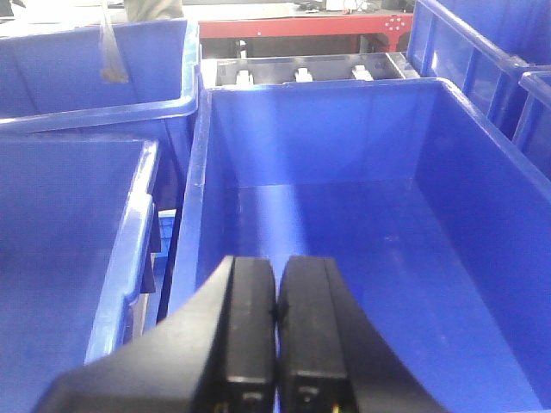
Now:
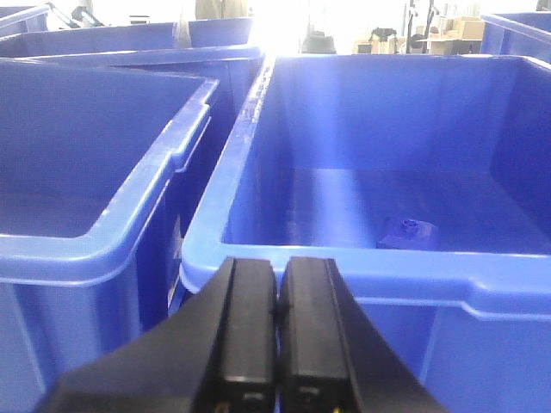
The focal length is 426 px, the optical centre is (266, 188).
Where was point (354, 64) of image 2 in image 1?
[288, 94]
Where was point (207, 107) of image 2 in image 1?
[151, 197]
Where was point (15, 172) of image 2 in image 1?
out of view
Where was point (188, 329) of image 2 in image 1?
on the gripper
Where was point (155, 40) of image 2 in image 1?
[81, 47]
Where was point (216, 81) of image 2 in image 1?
[156, 141]
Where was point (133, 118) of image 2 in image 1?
[75, 180]
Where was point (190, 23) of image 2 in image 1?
[117, 28]
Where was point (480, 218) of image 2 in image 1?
[404, 235]
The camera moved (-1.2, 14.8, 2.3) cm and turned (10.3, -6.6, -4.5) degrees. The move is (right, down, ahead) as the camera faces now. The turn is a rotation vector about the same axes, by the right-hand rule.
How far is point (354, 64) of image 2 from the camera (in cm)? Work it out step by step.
Same point in image 1: (288, 94)
Lens distortion: small
Without the rotation = (288, 94) rotated by (-10.3, 6.6, 4.5) degrees = (341, 175)
Shift in y = 175 - 64 = 111 px
Pixels from centre = 175 - 188 = -13 px
Depth = (focal length * move down - pixels from centre * move ahead) / shift = (426 * 14.8 - (-13) * 2.3) / 111 = (6304.8 - (-29.9)) / 111 = 6334.7 / 111 = 57.1 cm
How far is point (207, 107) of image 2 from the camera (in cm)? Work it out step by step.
Same point in image 1: (151, 197)
Lens distortion: small
Without the rotation = (151, 197) rotated by (-10.3, 6.6, 4.5) degrees = (197, 266)
Shift in y = 266 - 107 = 159 px
Pixels from centre = 266 - 188 = 78 px
Depth = (focal length * move down - pixels from centre * move ahead) / shift = (426 * 14.8 - 78 * 2.3) / 159 = (6304.8 - 179.4) / 159 = 6125.4 / 159 = 38.5 cm
